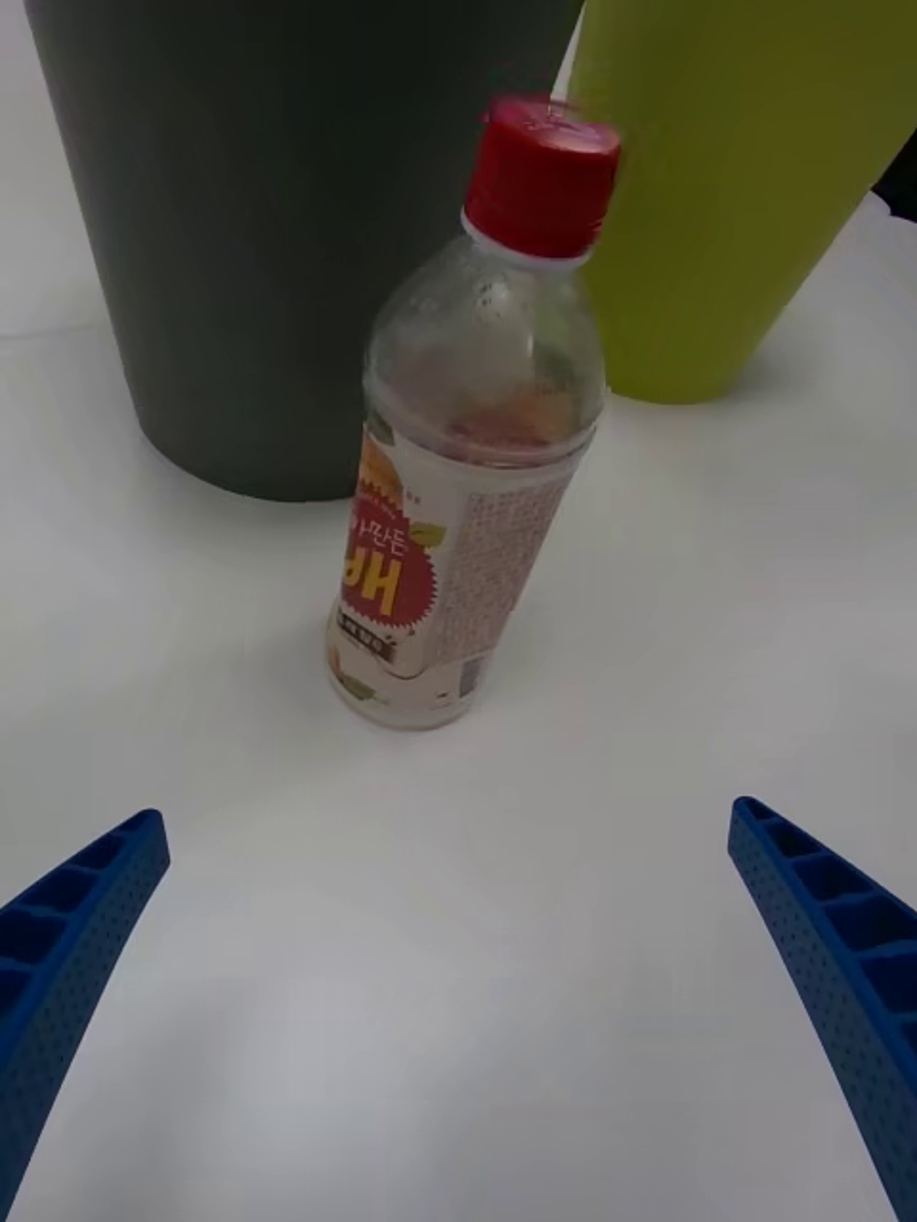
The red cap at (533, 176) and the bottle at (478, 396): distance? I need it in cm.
4.9 centimetres

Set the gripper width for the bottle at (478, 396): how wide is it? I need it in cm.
6.0 centimetres

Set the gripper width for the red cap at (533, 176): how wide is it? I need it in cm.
2.9 centimetres

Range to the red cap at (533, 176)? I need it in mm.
156 millimetres

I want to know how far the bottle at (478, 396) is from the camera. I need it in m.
0.184 metres

